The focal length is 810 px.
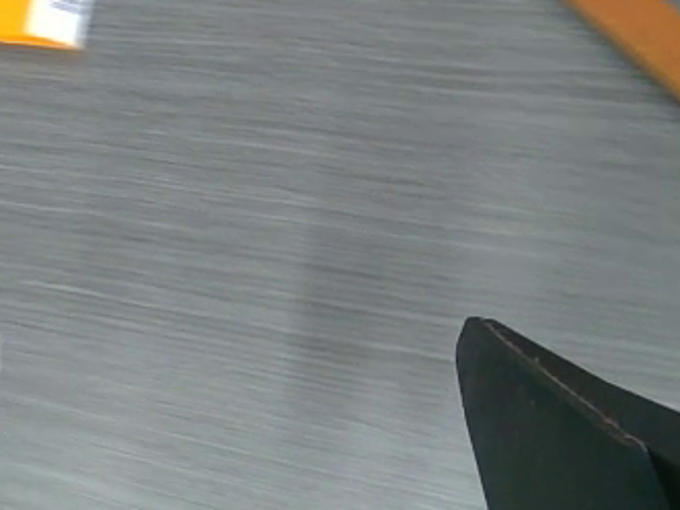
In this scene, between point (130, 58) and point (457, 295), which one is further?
point (130, 58)

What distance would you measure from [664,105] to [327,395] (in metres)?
0.169

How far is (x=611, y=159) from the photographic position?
0.317 m

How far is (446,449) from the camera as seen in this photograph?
1.047ft

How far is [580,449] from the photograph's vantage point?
0.103 m

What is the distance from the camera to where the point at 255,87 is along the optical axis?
13.61 inches

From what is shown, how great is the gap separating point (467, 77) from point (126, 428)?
20.6 centimetres

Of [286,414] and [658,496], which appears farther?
[286,414]

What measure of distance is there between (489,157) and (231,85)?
0.374ft

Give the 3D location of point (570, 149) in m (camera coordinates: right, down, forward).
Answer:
(0.087, -0.041, 0.320)

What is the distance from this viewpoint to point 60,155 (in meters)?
0.361

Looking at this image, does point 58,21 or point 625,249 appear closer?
point 625,249

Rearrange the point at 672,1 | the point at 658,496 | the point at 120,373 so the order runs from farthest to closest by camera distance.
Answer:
the point at 120,373 → the point at 672,1 → the point at 658,496

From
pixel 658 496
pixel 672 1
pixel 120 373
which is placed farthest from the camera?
pixel 120 373

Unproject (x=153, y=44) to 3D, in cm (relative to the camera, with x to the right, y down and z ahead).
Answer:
(-8.5, -9.6, 35.7)

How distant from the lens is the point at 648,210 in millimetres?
313

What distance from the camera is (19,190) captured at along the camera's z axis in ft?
1.192

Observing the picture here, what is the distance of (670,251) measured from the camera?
311 millimetres

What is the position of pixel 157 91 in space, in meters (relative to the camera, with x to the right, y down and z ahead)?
(-0.083, -0.074, 0.354)

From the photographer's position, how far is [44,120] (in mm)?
364

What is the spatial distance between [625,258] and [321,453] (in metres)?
0.138

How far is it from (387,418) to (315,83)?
14.1 centimetres

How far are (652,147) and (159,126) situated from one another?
20.1 cm
